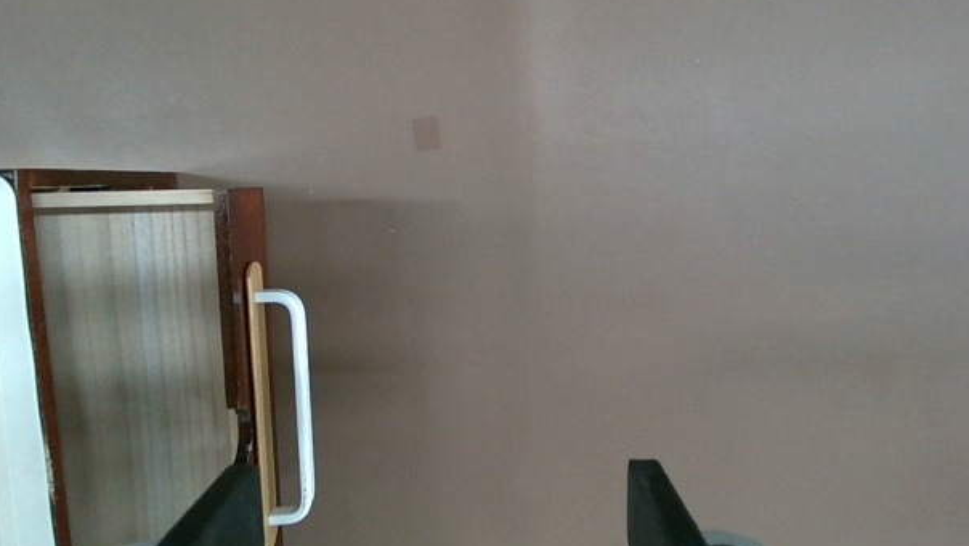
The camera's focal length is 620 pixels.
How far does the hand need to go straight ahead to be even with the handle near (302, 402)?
10.3 inches
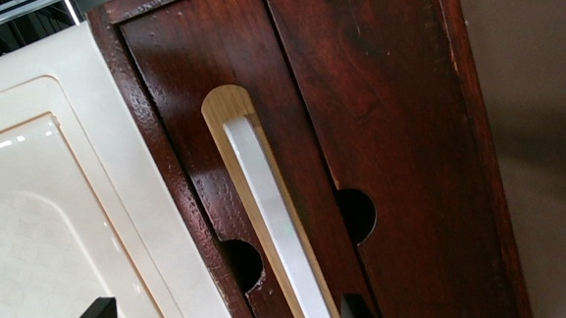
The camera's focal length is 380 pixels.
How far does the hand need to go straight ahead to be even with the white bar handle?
1.9 inches
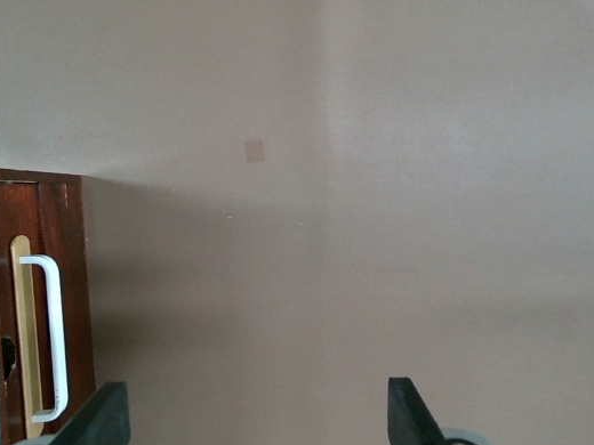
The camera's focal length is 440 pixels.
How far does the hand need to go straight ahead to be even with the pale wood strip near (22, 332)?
10.0 inches
